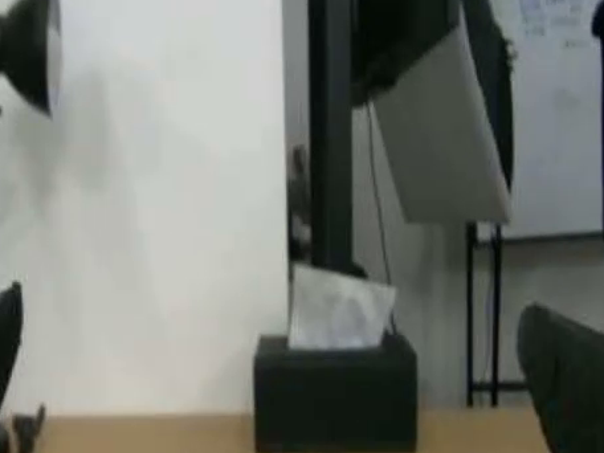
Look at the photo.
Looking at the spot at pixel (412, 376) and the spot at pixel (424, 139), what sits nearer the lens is the spot at pixel (412, 376).
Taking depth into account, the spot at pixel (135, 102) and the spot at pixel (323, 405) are 43.2 centimeters apart.
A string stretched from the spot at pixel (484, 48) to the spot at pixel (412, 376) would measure 144.8 centimeters.
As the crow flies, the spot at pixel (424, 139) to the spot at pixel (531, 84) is 107.3 centimeters.
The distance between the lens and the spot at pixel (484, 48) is 208.2 centimeters.
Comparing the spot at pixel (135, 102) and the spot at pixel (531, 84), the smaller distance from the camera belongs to the spot at pixel (135, 102).
